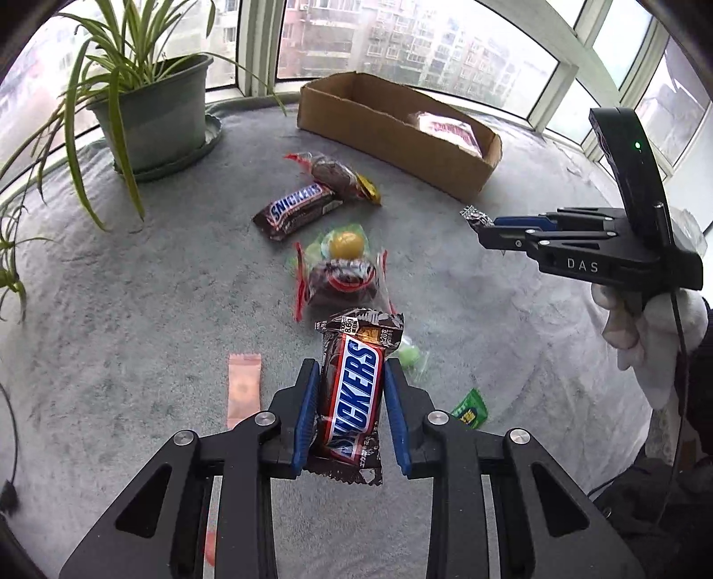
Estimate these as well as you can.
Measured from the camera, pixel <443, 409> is 17 cm away.
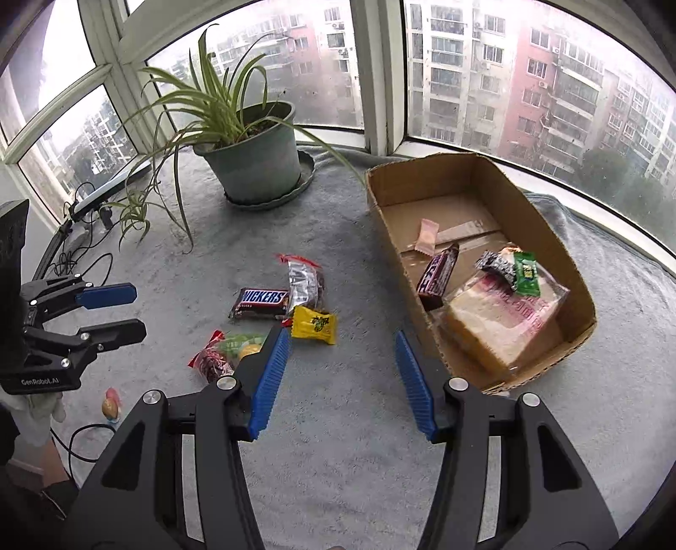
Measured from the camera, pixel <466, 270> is 26 cm away.
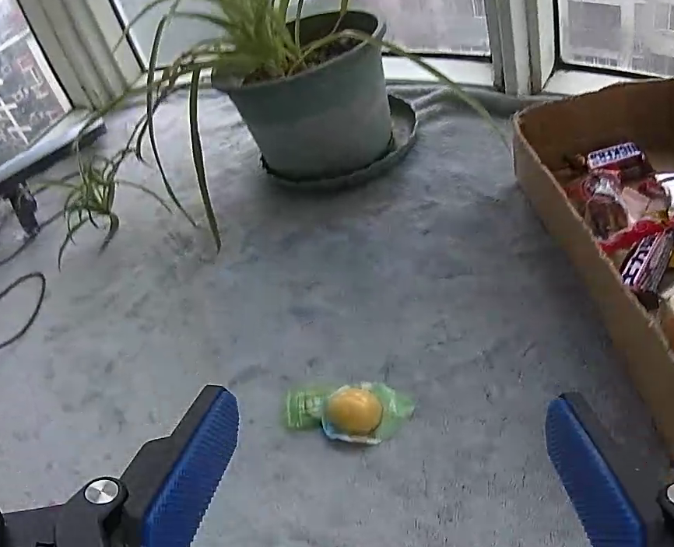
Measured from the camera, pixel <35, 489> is 29 cm away.
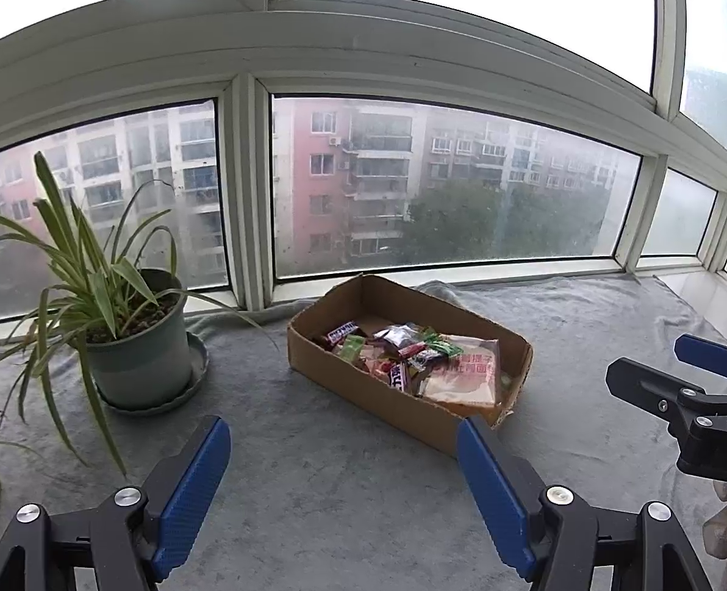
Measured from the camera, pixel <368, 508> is 30 cm away.
